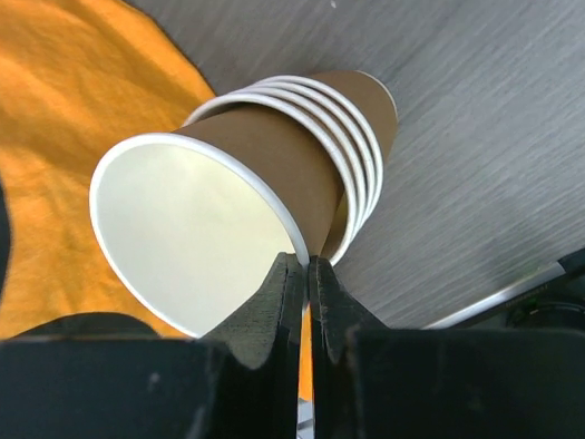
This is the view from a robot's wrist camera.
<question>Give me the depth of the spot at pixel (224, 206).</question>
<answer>Roughly 19.5 centimeters from the viewpoint.</answer>
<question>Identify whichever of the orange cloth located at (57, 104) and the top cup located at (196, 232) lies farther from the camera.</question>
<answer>It would be the orange cloth.</answer>
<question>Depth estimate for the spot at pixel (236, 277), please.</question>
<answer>18.8 centimeters.</answer>
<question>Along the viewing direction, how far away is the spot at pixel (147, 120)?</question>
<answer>Looks like 27.9 centimeters.</answer>
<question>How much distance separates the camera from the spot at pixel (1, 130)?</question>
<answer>I'd estimate 22.6 centimeters.</answer>
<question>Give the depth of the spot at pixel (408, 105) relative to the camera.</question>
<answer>Its depth is about 27.1 centimeters.</answer>
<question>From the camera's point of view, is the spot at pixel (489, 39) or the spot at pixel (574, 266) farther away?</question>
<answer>The spot at pixel (574, 266) is deeper.</answer>
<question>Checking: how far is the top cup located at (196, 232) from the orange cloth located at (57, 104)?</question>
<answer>About 13.2 centimeters, straight-line.</answer>
